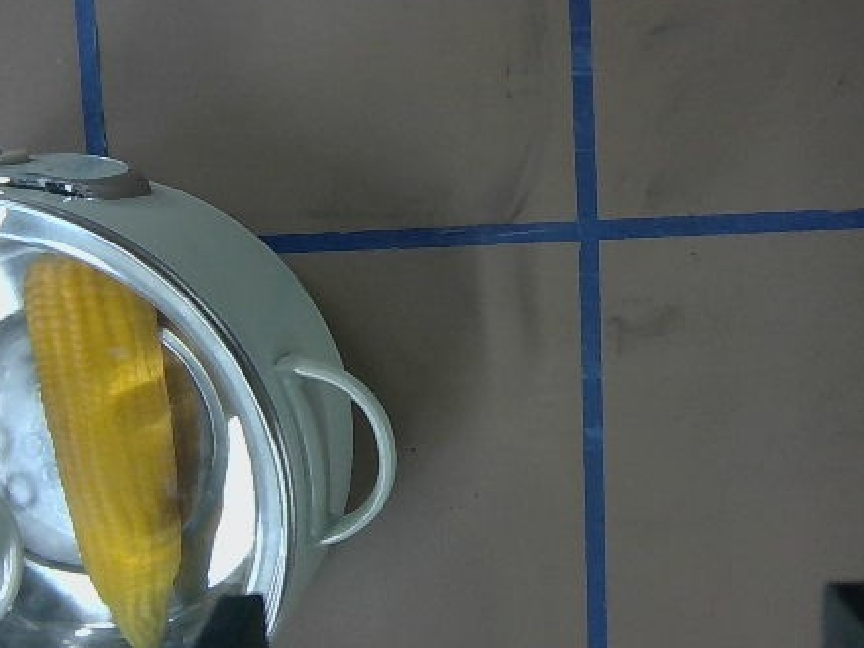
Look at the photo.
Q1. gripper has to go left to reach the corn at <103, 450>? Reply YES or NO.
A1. YES

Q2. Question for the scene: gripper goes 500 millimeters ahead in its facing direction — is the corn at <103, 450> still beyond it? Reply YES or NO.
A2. NO

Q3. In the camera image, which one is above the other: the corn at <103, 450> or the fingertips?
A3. the corn at <103, 450>

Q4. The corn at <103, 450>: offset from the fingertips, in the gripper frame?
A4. left 164 millimeters, down 36 millimeters, forward 213 millimeters

